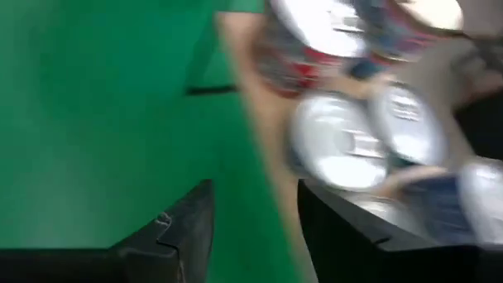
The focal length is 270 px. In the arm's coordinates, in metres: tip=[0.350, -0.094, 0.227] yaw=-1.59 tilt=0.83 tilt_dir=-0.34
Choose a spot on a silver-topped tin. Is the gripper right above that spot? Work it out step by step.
Silver-topped tin: at (336, 145)
Where the gripper would land: (181, 240)
Offset right in the picture ~ 0.084 m
Offset up in the picture ~ 0.056 m
Picture right, in the arm's axes = (cos(yaw), sin(yaw)) = (cos(-1.59), sin(-1.59)) = (-0.019, -1.000)
Picture up, in the arm's axes = (-sin(yaw), cos(yaw)) = (1.000, -0.019)
Move = offset right * picture right + offset up * picture up = 0.084 * (-0.019, -1.000) + 0.056 * (1.000, -0.019) = (0.054, -0.085) m
New position = tip + move = (0.350, -0.094) + (0.054, -0.085) = (0.404, -0.179) m
Length of the move = sqrt(0.054**2 + (-0.085)**2) = 0.101 m
Lined up (within 0.02 m)? 0.101 >= 0.02, so no
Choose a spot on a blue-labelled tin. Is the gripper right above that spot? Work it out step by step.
Blue-labelled tin: at (430, 195)
Where the gripper would land: (181, 240)
Offset right in the picture ~ 0.165 m
Offset up in the picture ~ 0.022 m
Picture right, in the arm's axes = (cos(yaw), sin(yaw)) = (cos(-1.59), sin(-1.59)) = (-0.019, -1.000)
Picture up, in the arm's axes = (-sin(yaw), cos(yaw)) = (1.000, -0.019)
Move = offset right * picture right + offset up * picture up = 0.165 * (-0.019, -1.000) + 0.022 * (1.000, -0.019) = (0.019, -0.165) m
New position = tip + move = (0.350, -0.094) + (0.019, -0.165) = (0.369, -0.259) m
Length of the move = sqrt(0.019**2 + (-0.165)**2) = 0.166 m
Lined up (within 0.02 m)? 0.166 >= 0.02, so no
